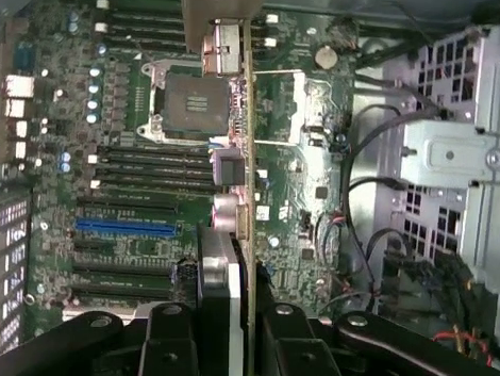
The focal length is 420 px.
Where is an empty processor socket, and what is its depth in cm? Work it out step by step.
Pixel: (187, 98)
Opposite edges: (193, 136), (199, 77)
Apparent size = √((199 - 193)² + (136 - 77)²) = 59 px
Actual size ≈ 5.3 cm
Distance from the camera = focal length × actual size / apparent size = 420 × 5.3 / 59 = 37.7 cm
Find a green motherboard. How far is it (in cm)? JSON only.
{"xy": [130, 156], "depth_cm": 37.8}
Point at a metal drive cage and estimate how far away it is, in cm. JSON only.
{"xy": [469, 167], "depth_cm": 30.5}
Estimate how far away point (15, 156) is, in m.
0.36
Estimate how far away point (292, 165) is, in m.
0.38
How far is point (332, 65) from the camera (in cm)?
37.4
